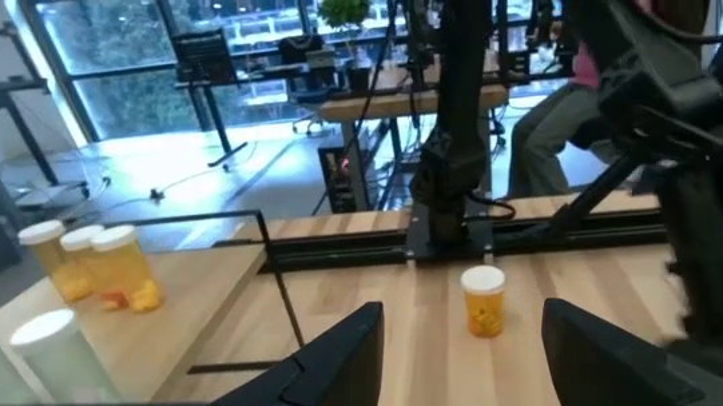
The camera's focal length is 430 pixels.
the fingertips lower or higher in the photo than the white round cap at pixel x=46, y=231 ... lower
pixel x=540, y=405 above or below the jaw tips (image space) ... below
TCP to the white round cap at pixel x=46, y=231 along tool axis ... 203 mm
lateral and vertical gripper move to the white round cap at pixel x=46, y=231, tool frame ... left by 289 mm, down by 44 mm
